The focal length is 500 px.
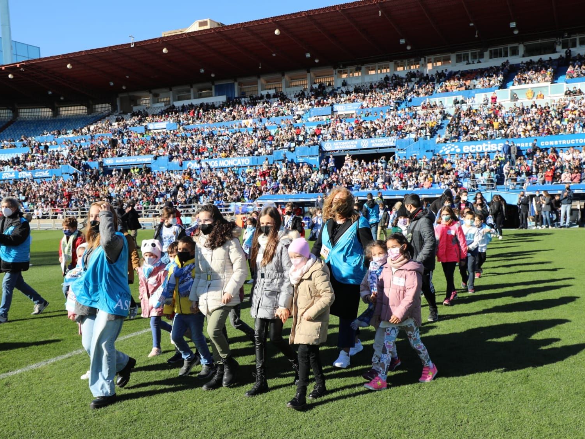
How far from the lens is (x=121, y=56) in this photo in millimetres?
45212

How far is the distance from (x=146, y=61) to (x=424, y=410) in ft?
157

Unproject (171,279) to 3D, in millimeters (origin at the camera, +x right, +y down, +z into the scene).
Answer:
(-1218, 610, 5006)

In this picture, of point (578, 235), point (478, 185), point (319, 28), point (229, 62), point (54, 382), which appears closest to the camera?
point (54, 382)

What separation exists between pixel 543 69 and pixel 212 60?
2825cm

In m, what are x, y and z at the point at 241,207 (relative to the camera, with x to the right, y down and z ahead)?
(-2.80, -0.64, 27.43)

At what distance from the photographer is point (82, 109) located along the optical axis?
58882 millimetres

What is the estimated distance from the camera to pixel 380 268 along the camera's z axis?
15.9ft

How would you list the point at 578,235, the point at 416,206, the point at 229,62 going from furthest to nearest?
the point at 229,62, the point at 578,235, the point at 416,206

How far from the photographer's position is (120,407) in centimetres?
421

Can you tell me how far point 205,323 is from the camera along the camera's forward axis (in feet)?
22.7

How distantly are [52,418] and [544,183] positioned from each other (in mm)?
23794

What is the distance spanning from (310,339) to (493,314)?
13.0 ft

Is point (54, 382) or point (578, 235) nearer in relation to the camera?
point (54, 382)

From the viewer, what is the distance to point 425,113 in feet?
115

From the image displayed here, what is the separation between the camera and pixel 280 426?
3.73 metres

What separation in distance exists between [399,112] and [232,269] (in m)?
33.9

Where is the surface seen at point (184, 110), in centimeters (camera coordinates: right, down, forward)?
(-1102, -1106, 5052)

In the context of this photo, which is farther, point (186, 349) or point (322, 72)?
point (322, 72)

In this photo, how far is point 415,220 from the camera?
683 centimetres

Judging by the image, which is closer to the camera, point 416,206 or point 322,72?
point 416,206

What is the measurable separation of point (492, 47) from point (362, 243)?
4247cm

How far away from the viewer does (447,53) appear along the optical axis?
4314cm
